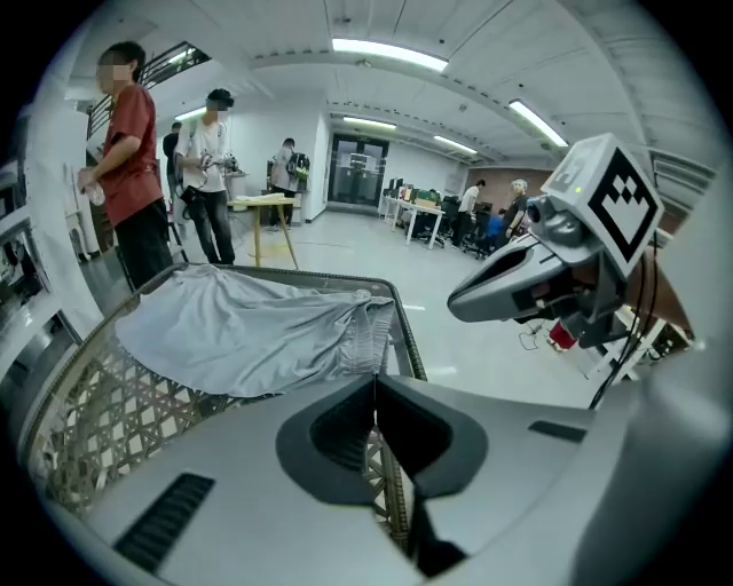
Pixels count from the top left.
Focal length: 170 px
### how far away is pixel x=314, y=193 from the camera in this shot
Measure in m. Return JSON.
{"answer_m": 3.41}

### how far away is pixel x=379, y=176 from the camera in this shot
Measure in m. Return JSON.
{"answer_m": 4.53}

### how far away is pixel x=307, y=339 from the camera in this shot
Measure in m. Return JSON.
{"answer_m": 0.21}

